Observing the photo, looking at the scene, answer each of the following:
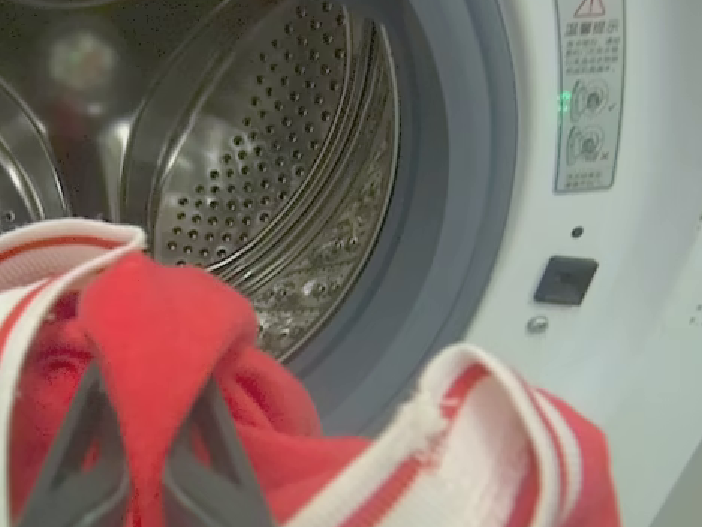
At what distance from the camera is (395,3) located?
325 mm

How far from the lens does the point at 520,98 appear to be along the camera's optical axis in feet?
1.054

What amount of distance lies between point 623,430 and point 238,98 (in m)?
0.437

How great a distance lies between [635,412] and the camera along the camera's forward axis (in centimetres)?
38.5

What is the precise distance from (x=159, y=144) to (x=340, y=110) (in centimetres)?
17.3

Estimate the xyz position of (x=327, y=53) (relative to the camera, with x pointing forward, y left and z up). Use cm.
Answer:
(69.8, 2.5, 18.8)

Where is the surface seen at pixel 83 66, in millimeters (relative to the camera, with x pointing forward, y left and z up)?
(614, 226, 170)

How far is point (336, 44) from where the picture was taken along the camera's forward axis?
69.4cm

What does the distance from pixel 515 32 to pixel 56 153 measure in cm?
45.5

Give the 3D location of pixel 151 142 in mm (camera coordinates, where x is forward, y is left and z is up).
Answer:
(663, 179, 111)

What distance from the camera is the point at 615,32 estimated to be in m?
0.320

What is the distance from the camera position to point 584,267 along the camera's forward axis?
364 mm

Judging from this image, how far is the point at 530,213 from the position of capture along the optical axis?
13.59 inches

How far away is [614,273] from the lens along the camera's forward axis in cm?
36.9

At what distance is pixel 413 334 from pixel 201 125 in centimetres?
39.3

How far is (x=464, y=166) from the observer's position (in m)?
0.323
